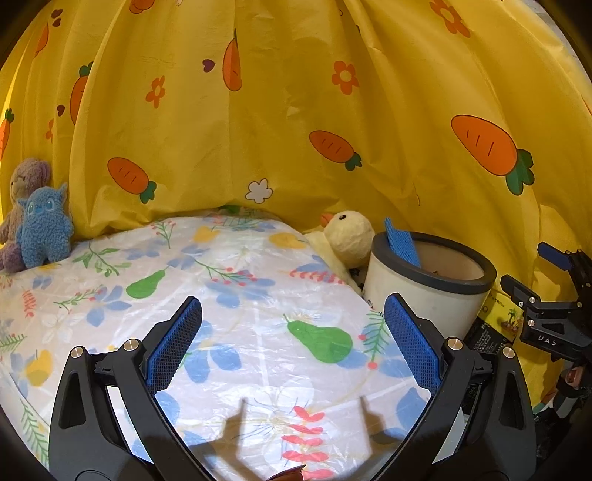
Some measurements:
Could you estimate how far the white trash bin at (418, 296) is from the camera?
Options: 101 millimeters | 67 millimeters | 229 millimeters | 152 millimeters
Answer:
229 millimeters
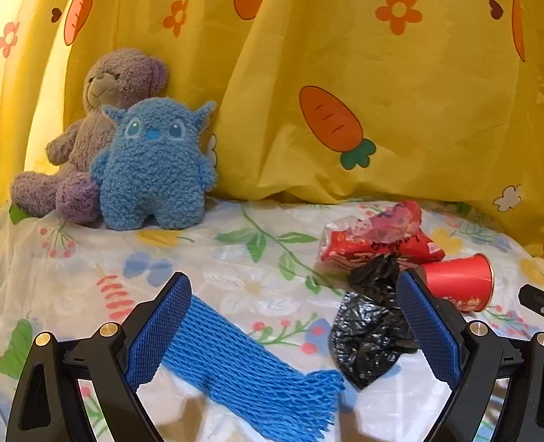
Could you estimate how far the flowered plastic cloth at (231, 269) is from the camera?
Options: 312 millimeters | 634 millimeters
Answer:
312 millimeters
